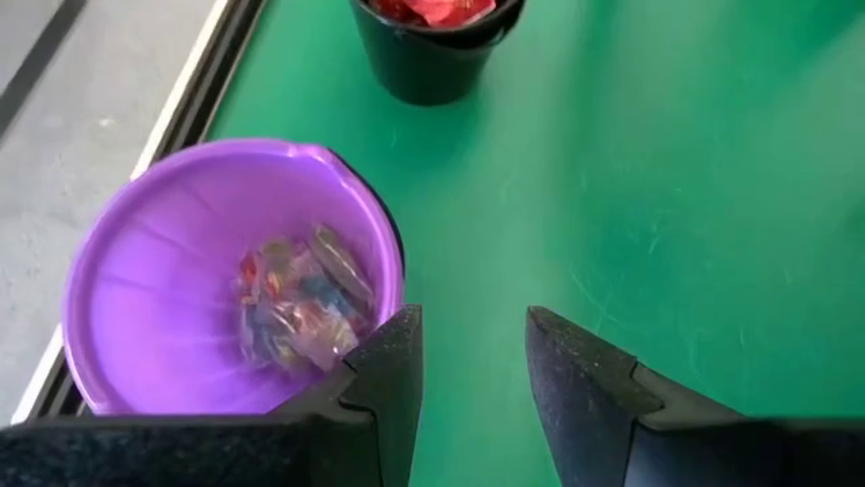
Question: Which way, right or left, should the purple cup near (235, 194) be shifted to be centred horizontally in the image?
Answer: right

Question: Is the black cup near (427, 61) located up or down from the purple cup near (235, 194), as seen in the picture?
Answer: up

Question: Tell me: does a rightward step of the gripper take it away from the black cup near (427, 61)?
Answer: yes

